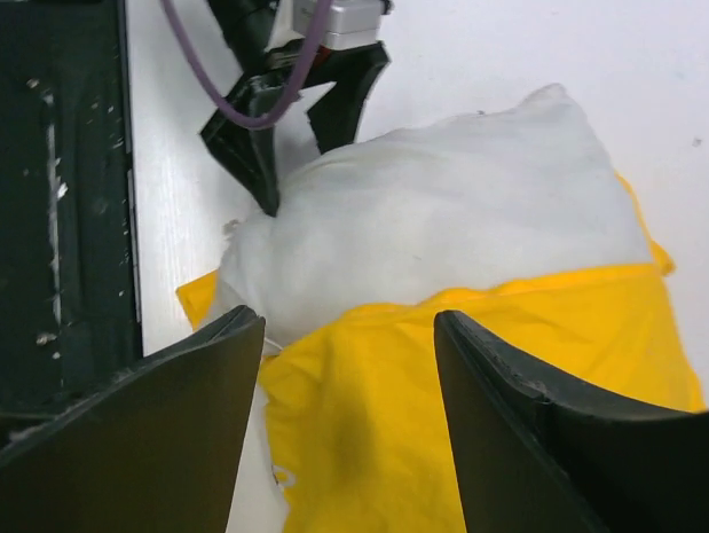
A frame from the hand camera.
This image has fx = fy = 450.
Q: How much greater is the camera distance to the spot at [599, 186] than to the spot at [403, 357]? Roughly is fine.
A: About 5cm.
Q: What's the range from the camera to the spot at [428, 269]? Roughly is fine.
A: 27cm.
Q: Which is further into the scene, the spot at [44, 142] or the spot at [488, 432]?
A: the spot at [44, 142]
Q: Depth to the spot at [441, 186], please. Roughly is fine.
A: 28cm from the camera.
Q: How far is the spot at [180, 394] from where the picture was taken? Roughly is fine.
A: It's roughly 8cm from the lens.
